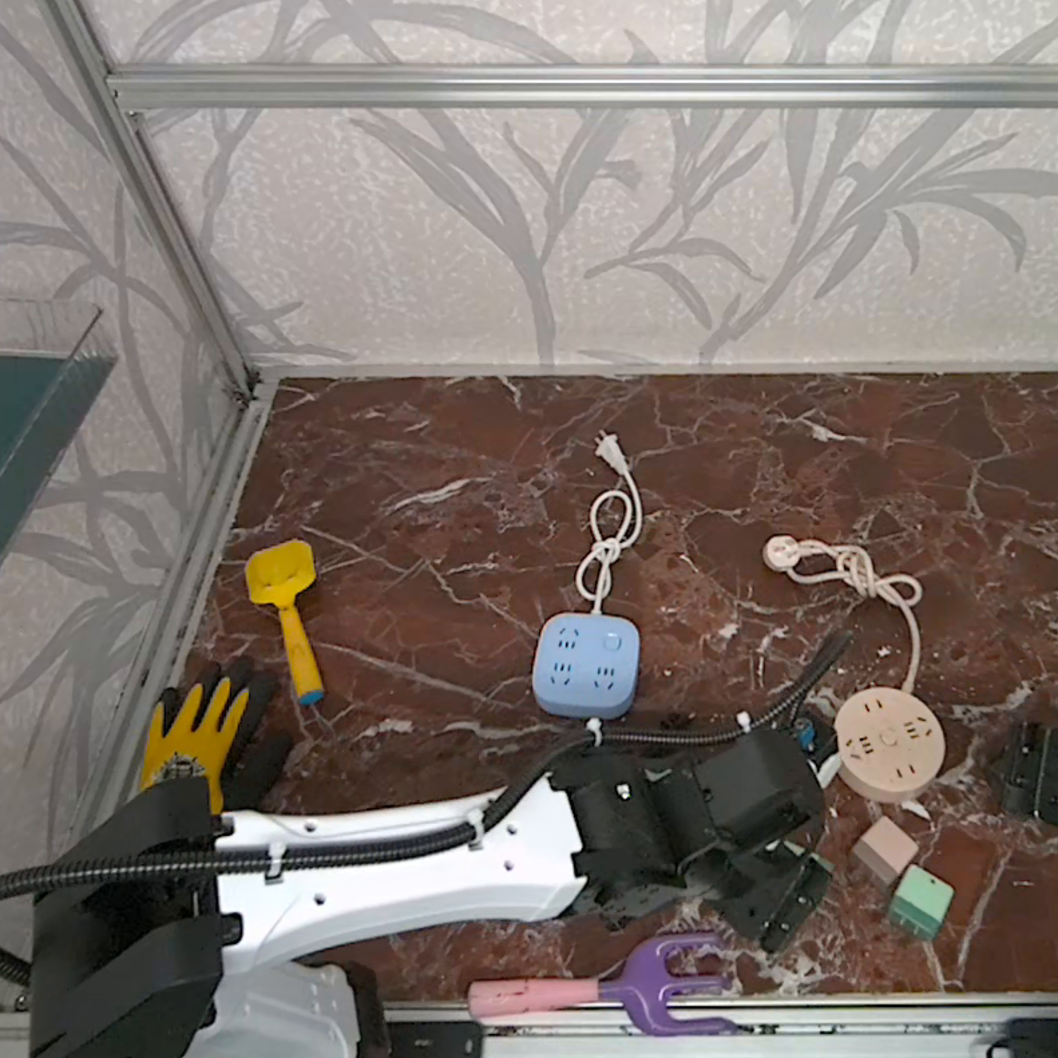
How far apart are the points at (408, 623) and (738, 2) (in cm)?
69.4
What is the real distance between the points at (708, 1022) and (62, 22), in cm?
102.9
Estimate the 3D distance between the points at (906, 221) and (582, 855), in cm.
83.8
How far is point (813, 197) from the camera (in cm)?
110.0
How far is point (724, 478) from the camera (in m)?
1.141
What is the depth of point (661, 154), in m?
1.053
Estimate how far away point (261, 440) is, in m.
1.179
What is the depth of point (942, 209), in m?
1.112
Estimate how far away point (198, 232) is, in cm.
111.3
